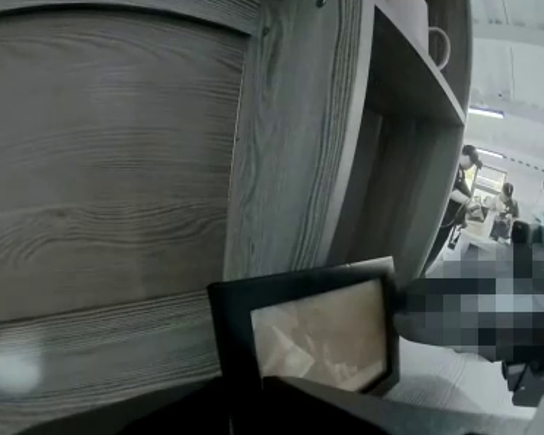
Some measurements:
### Compute the depth of the divider located at (297,117) in camera coordinates. (in cm) Round it. Use a full sentence.
The distance between the lens and the divider located at (297,117) is 16cm.

### Report the point-to-point distance between the spot at (158,147) and the spot at (435,363). (in cm) Round it. Use a full sentence.
From the spot at (158,147) to the spot at (435,363) it is 37cm.

### Which is further off, the spot at (416,274) or the spot at (435,363)? Use a full sentence.
For the spot at (416,274) versus the spot at (435,363), the deeper object is the spot at (416,274).

### Could you tell me how far apart the divider located at (297,117) and the spot at (218,135) really are (cm)? Round it. Use a full sentence.
The divider located at (297,117) and the spot at (218,135) sit about 9cm from each other.

### Which of the two, the spot at (218,135) or the spot at (341,242), is further from the camera? Use a full sentence.
Ranking the spot at (218,135) and the spot at (341,242) by depth, the farther comes out as the spot at (341,242).

### How far into the scene is the spot at (60,358), counting from the camera (cm)? Round it. Use a full sentence.
In this image, the depth of the spot at (60,358) is roughly 11cm.

### Where along the depth axis is the spot at (51,324), counting from the camera (cm)? Round it. Use a full sentence.
Measured from the camera, the spot at (51,324) is 13cm away.

